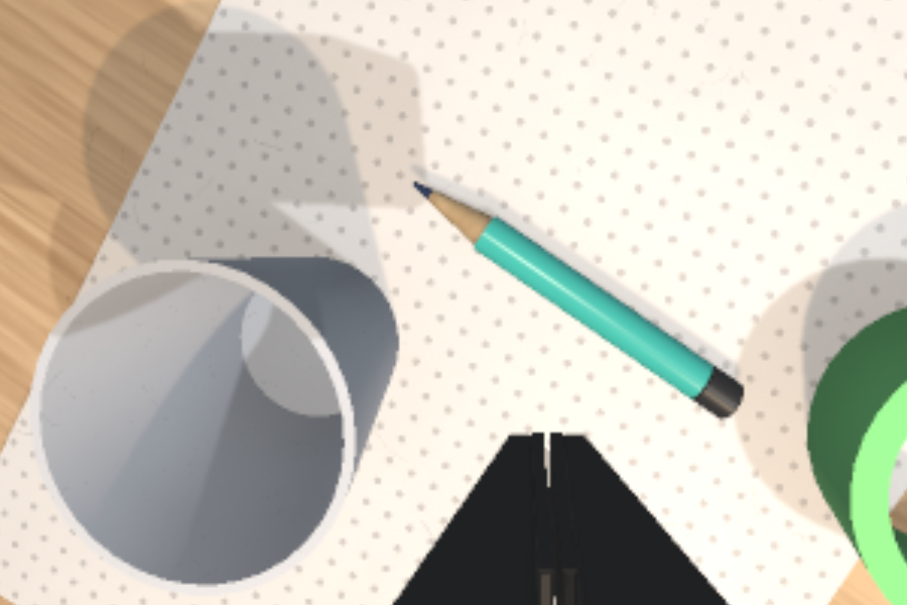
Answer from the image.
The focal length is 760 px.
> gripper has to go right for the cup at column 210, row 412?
No
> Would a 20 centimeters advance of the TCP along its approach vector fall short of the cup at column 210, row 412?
No
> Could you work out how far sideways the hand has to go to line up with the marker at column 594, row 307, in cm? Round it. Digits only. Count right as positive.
+2
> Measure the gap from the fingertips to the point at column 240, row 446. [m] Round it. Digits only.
0.17
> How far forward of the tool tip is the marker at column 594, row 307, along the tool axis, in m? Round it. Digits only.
0.13
